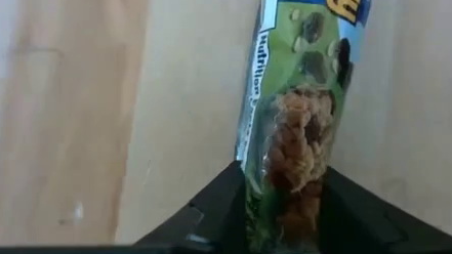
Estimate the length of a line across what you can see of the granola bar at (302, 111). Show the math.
True size ~ 2.7 cm
Edges: (243, 102), (340, 118)
Size in pixels = sqrt((340 - 243)**2 + (118 - 102)**2) = 98 px
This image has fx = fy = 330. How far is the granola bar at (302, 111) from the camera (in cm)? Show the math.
Distance = focal length * true size / size in pixels = 330 * 2.7 / 98 = 9.1 cm
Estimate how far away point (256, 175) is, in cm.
8.8
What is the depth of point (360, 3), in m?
0.088
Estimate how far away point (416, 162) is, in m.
0.127
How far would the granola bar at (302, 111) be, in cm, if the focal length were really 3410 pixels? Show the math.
Distance = focal length * true size / size in pixels = 3410 * 2.7 / 98 = 93.9 cm
